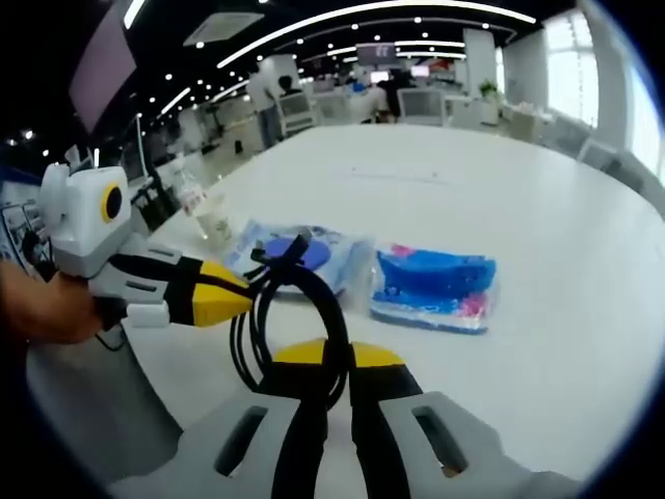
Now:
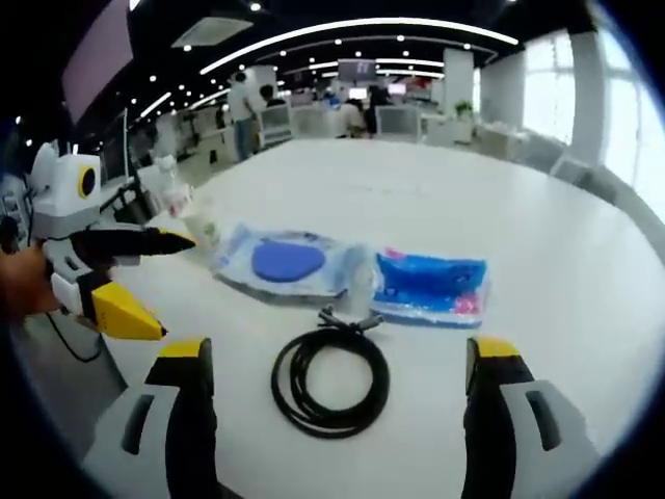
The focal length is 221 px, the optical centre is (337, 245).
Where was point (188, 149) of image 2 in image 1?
[213, 140]
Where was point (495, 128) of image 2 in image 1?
[520, 109]
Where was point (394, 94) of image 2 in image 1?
[418, 76]
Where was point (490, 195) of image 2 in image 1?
[513, 183]
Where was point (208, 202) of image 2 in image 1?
[220, 199]
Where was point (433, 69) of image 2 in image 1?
[455, 49]
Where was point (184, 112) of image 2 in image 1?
[206, 105]
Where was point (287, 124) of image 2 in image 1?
[308, 111]
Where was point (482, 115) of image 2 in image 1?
[507, 96]
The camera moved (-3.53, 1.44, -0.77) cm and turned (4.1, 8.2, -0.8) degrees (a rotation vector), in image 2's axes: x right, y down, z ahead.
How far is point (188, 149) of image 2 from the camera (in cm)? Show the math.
In image 1: (213, 140)
Lens distortion: too large to triangulate
Depth ≈ 383.3 cm
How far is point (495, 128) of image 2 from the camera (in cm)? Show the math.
In image 1: (520, 109)
Lens distortion: too large to triangulate
Depth ≈ 214.8 cm
